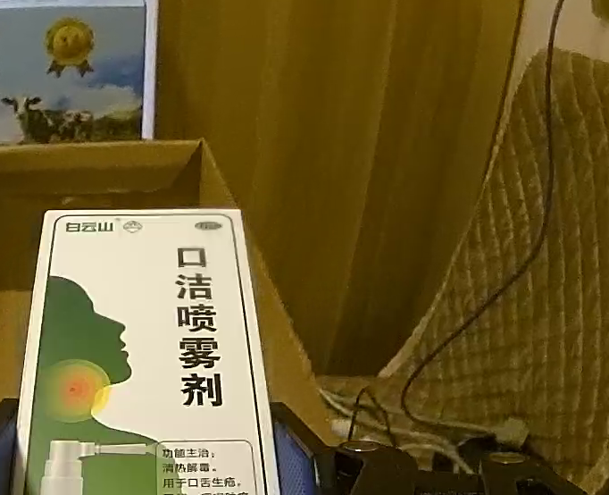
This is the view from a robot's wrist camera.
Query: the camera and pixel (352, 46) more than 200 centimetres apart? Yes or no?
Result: No
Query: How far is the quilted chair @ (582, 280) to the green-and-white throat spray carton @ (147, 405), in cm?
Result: About 67.5 centimetres
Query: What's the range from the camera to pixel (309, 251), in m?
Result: About 0.971 metres
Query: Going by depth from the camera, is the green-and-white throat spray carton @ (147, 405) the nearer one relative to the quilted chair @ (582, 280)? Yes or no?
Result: Yes
